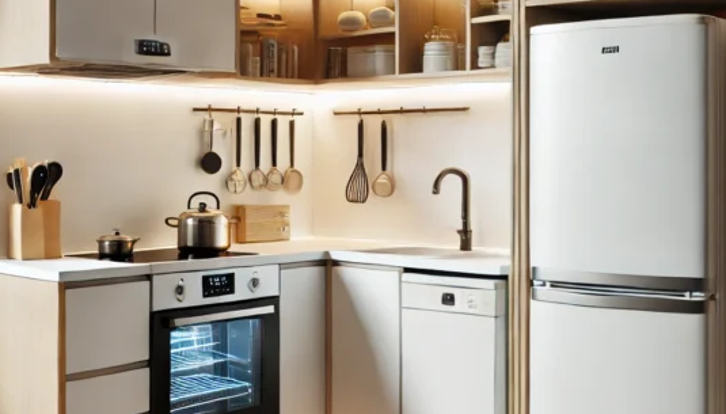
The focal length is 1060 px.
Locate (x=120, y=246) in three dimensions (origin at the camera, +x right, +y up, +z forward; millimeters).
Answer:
(-837, -136, 3606)

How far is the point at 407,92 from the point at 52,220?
1605 millimetres

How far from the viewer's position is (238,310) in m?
3.64

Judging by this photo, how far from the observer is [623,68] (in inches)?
126

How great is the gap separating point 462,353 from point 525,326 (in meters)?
0.25

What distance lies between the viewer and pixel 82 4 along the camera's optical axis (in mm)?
3246

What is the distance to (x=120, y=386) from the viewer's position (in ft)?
10.8

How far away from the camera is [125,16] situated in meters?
3.37

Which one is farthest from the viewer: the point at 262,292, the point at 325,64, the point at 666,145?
the point at 325,64

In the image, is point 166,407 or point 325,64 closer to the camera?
point 166,407

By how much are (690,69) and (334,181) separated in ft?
6.29

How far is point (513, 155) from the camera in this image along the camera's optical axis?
353 centimetres

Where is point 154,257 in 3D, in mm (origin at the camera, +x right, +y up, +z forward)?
(-750, -180, 3766)

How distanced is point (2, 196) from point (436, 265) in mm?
1512

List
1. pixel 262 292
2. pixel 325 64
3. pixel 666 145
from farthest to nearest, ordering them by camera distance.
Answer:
pixel 325 64
pixel 262 292
pixel 666 145

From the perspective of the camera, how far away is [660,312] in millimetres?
3172

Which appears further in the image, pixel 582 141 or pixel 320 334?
pixel 320 334

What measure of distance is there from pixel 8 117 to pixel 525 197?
1.78 metres

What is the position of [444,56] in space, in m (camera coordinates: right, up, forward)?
(0.30, 0.56, 3.96)

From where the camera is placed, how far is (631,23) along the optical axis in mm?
3180

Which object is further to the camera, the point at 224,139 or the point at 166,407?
the point at 224,139

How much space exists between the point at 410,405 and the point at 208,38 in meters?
1.47

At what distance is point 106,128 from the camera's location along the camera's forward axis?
12.8 feet
